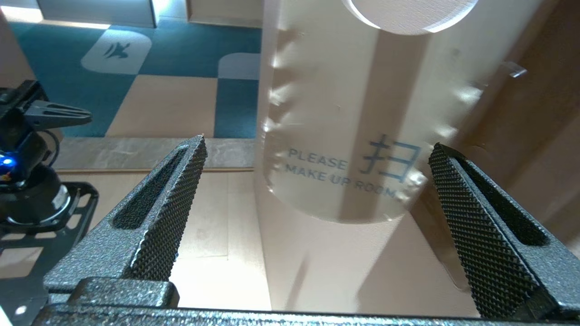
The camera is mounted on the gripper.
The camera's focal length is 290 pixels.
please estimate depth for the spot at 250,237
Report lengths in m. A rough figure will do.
1.11 metres
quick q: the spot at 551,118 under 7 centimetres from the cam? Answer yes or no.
No
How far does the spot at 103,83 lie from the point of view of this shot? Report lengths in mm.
1671 millimetres
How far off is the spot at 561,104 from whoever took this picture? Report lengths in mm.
99 millimetres
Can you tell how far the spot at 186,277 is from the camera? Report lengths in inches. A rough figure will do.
38 inches
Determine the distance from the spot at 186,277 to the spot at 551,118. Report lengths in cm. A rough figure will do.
105 centimetres
